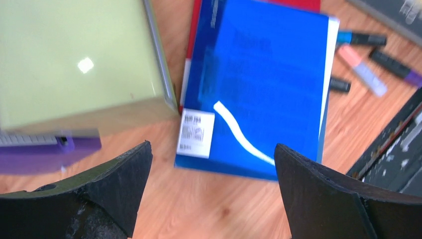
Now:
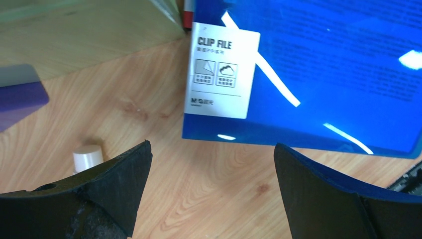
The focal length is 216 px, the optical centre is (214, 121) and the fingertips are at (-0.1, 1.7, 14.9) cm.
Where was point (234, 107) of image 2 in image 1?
[202, 151]
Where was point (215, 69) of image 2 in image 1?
[192, 131]
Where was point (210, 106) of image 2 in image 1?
[189, 150]
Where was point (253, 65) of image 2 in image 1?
[211, 130]
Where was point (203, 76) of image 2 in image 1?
[186, 135]
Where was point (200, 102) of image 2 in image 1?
[184, 147]
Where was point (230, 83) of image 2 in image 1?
[200, 139]
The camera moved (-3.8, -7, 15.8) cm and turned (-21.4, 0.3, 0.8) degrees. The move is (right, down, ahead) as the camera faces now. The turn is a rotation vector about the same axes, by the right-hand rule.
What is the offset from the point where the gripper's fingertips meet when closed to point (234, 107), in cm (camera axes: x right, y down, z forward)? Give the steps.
Same point in image 1: (202, 151)
Lens distortion: small
With the camera's turn undone = (202, 151) rotated by (21.4, -0.3, -0.8) degrees = (200, 69)
Shift in y = 69 - 107 = -38 px
Pixels from centre = 69 - 121 = -52 px
Depth = (focal length × move down - pixels from centre × move ahead) / shift = (216 × (-7) - (-52) × 15.8) / (-38) = (-1512 - (-821.6)) / (-38) = -690.4 / (-38) = 18.2 cm
Right of the camera = (x - centre x) × depth / focal length = (234 - 214) × 18.2 / 216 = 1.7 cm
Down from the camera = (y - centre y) × depth / focal length = (107 - 121) × 18.2 / 216 = -1.2 cm
From the fingertips = (right, down, depth) - fingertips = (1.7, -1.2, 18.2) - (-0.1, 1.7, 14.9) = (1.8, -2.9, 3.3) cm
Would the fingertips close on that exact spot? no
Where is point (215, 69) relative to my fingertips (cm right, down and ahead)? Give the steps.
Same point in image 1: (192, 131)
Lens distortion: small
With the camera's turn undone = (192, 131) rotated by (21.4, -0.3, -0.8) degrees = (189, 48)
Shift in x = 189 - 215 = -26 px
Pixels from centre = 189 - 214 = -25 px
Depth = (focal length × move right - pixels from centre × move ahead) / shift = (216 × (-3.8) - (-25) × 15.8) / (-26) = (-820.8 - (-395)) / (-26) = -425.8 / (-26) = 16.4 cm
Right of the camera = (x - centre x) × depth / focal length = (215 - 214) × 16.4 / 216 = 0.1 cm
Down from the camera = (y - centre y) × depth / focal length = (69 - 121) × 16.4 / 216 = -3.9 cm
From the fingertips = (right, down, depth) - fingertips = (0.1, -3.9, 16.4) - (-0.1, 1.7, 14.9) = (0.2, -5.6, 1.5) cm
Would the fingertips close on that exact spot? no
